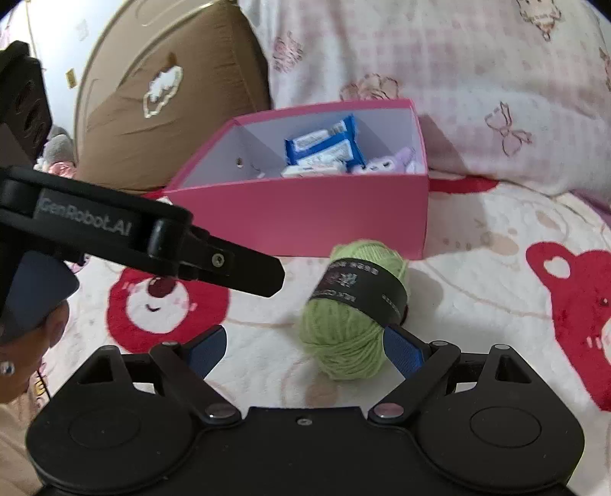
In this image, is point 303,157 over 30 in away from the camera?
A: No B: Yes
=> A
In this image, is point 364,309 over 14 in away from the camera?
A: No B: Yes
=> A
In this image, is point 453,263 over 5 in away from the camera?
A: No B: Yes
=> B
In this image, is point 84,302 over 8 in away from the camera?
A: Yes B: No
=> A
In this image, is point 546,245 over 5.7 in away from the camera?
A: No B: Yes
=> B
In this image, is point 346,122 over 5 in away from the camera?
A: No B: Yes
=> B
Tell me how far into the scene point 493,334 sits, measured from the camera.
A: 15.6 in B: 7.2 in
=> B
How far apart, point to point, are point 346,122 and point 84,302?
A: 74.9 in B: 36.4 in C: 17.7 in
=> C
